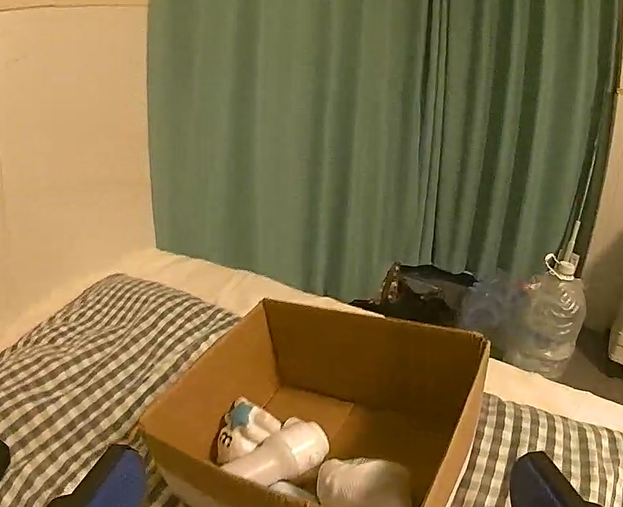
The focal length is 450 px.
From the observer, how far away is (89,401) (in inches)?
17.20

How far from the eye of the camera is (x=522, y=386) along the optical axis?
56.3 centimetres

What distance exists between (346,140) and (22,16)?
121.7cm

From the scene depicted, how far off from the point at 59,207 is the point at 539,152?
198.7 cm

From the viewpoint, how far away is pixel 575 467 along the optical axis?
31.6cm

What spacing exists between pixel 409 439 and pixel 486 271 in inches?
80.03

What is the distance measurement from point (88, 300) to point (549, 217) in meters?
2.05

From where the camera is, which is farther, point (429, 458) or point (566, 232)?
point (566, 232)

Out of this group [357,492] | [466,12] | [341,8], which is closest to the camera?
[357,492]

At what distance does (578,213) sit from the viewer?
1898 millimetres

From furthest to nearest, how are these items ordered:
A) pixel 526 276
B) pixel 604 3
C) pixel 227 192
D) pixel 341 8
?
pixel 526 276 → pixel 604 3 → pixel 341 8 → pixel 227 192

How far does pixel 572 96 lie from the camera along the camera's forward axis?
177.0cm

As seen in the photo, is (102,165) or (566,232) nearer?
(102,165)

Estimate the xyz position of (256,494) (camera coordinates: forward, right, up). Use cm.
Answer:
(24.6, -3.6, -14.6)

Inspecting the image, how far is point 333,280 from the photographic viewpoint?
180.2 centimetres

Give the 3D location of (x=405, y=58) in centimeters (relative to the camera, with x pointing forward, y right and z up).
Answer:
(192.2, 42.3, 92.1)

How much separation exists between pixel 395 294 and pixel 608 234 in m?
1.08

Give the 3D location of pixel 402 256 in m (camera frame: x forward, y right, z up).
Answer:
(2.295, 0.472, -0.012)

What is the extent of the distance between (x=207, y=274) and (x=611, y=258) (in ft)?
6.10

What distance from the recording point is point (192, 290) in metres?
0.81

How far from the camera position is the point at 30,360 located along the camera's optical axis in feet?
1.51

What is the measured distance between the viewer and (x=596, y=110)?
68.84 inches

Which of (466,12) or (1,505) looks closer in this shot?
(1,505)
